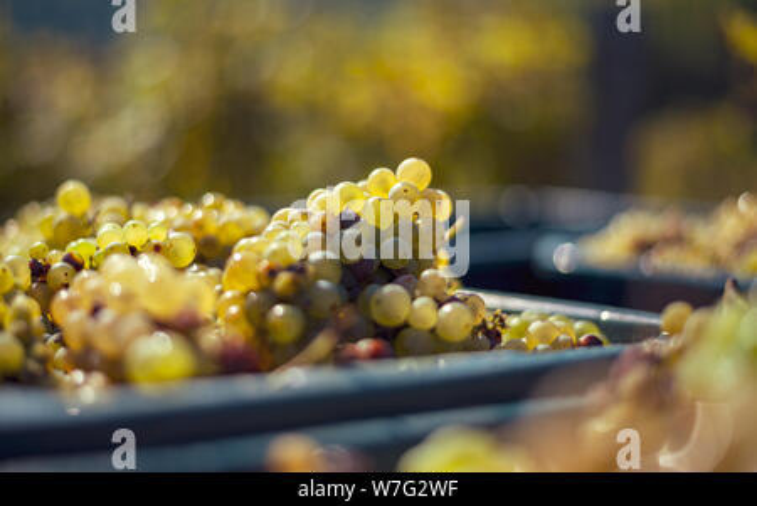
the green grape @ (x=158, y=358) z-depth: 29.4 centimetres
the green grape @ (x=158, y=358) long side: 1.5 centimetres
